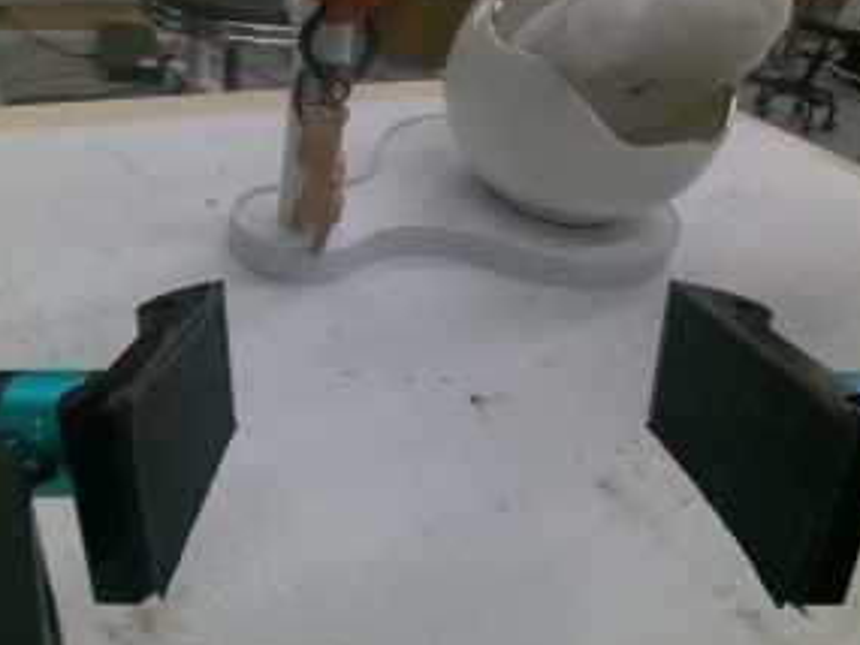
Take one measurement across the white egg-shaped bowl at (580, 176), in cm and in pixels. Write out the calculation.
True span ≈ 12.5 cm
Edge pixels: (461, 25), (679, 192)
Span in the image = √((679 − 461)² + (192 − 25)²) = 275 px
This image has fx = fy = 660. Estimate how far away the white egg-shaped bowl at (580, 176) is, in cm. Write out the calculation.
Distance from the camera = focal length × true span ÷ span in the image = 660 × 12.5 ÷ 275 = 30.0 cm
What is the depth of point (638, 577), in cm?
18.7
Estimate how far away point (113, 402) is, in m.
0.07
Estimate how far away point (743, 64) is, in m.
0.28
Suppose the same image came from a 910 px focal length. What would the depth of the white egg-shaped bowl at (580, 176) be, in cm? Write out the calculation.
Distance from the camera = focal length × true span ÷ span in the image = 910 × 12.5 ÷ 275 = 41.4 cm
